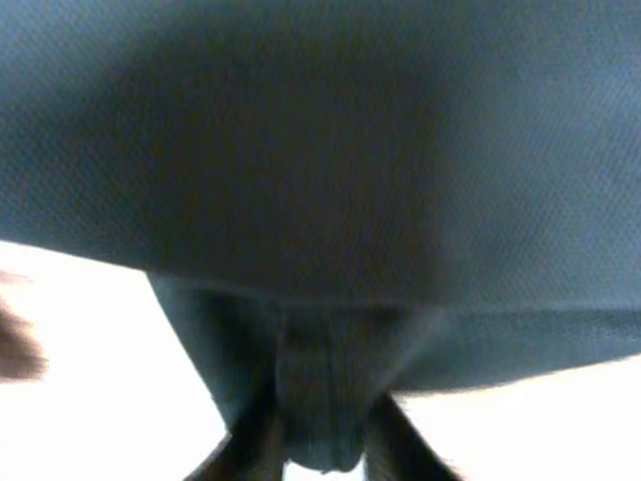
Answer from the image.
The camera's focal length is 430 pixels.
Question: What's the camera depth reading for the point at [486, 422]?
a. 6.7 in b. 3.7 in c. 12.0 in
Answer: b.

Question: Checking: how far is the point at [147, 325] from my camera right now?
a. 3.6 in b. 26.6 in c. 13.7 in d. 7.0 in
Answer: a.

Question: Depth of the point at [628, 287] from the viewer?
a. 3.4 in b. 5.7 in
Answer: a.

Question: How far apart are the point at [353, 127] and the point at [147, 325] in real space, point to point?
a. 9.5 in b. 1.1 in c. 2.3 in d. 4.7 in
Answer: c.

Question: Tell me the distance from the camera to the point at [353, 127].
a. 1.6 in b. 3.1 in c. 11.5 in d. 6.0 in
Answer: b.

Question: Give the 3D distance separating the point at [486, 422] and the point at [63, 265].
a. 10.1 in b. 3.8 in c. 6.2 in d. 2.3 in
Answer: b.

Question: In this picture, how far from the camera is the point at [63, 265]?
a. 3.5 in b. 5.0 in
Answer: a.

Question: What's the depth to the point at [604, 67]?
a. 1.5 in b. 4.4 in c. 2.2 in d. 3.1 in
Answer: d.

